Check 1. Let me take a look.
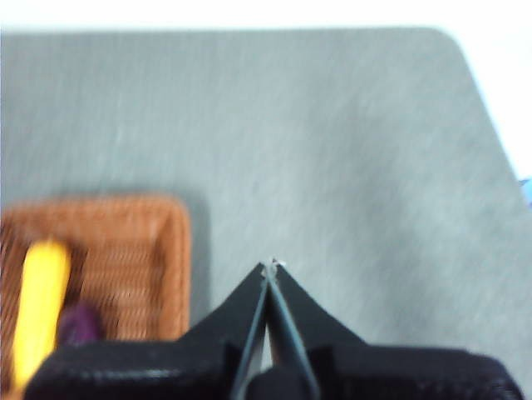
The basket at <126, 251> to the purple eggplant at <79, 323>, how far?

approximately 3.7 inches

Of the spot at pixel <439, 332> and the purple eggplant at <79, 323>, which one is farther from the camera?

the spot at pixel <439, 332>

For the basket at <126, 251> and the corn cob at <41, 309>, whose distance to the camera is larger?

the basket

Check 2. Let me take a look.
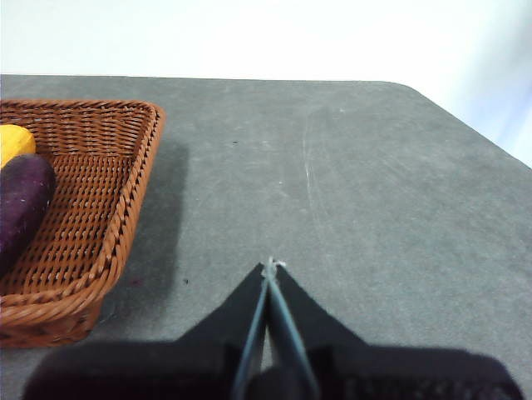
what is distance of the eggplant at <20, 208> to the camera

approximately 10.6 inches

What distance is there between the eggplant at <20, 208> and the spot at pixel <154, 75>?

approximately 19.3 inches

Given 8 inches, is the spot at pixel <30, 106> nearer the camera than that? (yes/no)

no

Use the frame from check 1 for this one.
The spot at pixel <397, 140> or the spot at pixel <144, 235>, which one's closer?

the spot at pixel <144, 235>

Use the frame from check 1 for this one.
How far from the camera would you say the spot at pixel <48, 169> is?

approximately 18.5 inches

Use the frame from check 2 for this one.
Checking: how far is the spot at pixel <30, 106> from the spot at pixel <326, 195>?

approximately 12.5 inches

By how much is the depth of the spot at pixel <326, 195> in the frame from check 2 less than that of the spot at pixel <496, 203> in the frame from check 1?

4.7 inches

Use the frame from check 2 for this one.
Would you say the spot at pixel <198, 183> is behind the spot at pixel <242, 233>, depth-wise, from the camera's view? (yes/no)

yes

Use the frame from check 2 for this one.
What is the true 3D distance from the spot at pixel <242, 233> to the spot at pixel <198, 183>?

approximately 3.8 inches

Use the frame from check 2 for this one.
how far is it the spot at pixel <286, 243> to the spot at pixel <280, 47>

approximately 18.9 inches

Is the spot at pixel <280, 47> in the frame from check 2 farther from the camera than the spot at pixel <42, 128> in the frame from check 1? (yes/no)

yes

